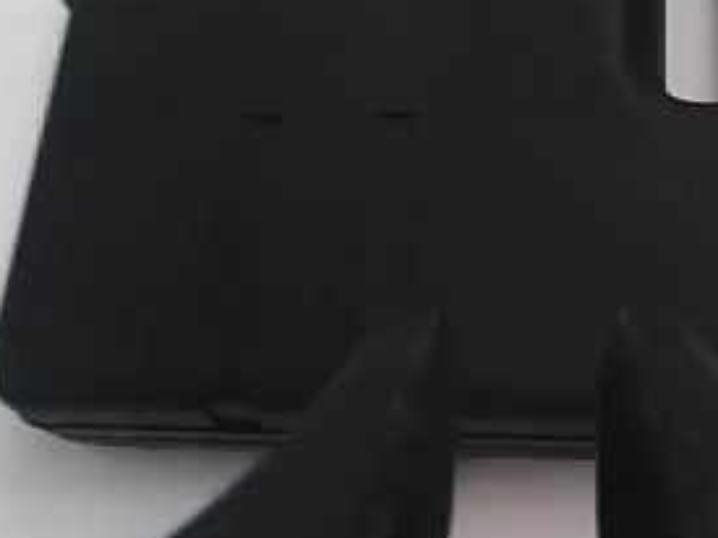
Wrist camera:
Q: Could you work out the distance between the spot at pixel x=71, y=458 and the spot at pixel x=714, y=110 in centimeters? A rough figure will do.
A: 21 centimetres
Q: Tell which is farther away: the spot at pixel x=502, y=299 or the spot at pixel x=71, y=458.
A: The spot at pixel x=71, y=458
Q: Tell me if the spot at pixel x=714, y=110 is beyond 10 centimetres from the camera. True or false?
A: True
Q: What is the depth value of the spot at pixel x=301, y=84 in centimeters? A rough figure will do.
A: 36 centimetres
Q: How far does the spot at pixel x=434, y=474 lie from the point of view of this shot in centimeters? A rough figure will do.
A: 11 centimetres
